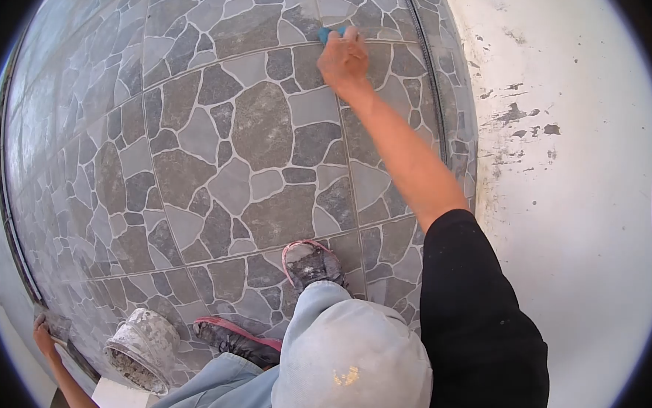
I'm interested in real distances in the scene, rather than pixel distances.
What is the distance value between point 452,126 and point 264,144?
439 mm

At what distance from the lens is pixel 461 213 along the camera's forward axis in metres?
0.241

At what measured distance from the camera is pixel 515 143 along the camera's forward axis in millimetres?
363

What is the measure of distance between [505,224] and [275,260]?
55.8 centimetres

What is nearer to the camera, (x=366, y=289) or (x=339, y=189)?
(x=339, y=189)

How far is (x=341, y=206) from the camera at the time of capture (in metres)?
0.468

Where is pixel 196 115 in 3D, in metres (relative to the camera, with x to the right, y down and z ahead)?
(-0.253, -0.174, 0.369)

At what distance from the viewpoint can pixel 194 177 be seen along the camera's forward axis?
1.309 feet

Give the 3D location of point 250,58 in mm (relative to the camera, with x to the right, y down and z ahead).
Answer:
(-147, -283, 362)

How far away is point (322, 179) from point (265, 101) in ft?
0.620

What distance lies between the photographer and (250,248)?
17.97 inches

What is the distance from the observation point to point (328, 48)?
1.053 ft

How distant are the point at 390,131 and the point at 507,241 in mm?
438

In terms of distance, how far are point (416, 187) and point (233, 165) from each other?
0.326 m

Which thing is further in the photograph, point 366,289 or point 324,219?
point 366,289

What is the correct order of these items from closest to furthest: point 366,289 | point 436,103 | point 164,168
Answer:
1. point 164,168
2. point 436,103
3. point 366,289

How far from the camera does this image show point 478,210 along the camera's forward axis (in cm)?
53.3

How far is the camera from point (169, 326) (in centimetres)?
45.2

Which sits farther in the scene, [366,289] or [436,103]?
[366,289]

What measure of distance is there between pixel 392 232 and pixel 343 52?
15.31 inches

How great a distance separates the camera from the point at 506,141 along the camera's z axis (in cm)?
38.9

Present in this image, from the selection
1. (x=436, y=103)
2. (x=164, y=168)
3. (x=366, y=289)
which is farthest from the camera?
(x=366, y=289)

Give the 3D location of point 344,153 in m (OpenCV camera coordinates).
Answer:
(0.037, -0.100, 0.444)
